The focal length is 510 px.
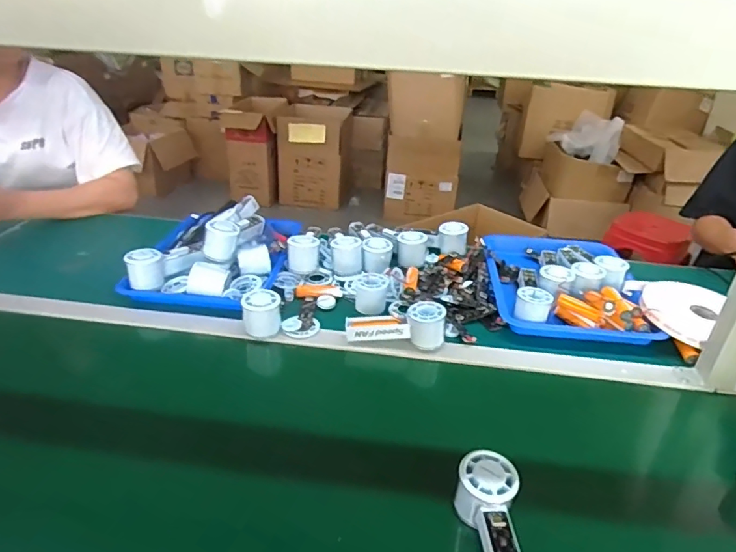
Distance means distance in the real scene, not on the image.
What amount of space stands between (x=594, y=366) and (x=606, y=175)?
2.049 m

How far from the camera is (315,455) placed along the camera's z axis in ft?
2.157

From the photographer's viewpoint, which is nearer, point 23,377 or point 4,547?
point 4,547

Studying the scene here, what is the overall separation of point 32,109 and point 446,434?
3.544 feet

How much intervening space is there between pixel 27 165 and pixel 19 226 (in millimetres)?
181

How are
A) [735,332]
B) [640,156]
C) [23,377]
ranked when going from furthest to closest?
[640,156], [23,377], [735,332]

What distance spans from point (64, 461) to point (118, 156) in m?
0.748

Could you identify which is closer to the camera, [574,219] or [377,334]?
[377,334]

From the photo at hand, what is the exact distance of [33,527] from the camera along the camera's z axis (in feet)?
2.334

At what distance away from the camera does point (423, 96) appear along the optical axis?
244.5 centimetres

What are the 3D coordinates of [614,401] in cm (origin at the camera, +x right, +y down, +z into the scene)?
(36.6, 18.6, 75.3)

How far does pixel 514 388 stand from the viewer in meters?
0.789

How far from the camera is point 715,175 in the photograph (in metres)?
1.183

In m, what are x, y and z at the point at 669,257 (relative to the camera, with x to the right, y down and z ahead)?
(1.118, -0.068, 1.877)

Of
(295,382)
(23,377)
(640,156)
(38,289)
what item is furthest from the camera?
(640,156)

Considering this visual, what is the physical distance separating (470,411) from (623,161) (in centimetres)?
219.0

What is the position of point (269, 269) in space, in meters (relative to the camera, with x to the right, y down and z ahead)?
(-0.176, -0.011, 0.904)

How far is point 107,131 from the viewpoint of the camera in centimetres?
117.1

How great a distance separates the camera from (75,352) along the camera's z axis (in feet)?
3.947

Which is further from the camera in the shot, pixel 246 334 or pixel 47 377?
pixel 47 377

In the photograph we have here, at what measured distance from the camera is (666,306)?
81.1cm

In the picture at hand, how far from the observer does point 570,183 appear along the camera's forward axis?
2649mm

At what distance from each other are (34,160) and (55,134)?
0.240ft
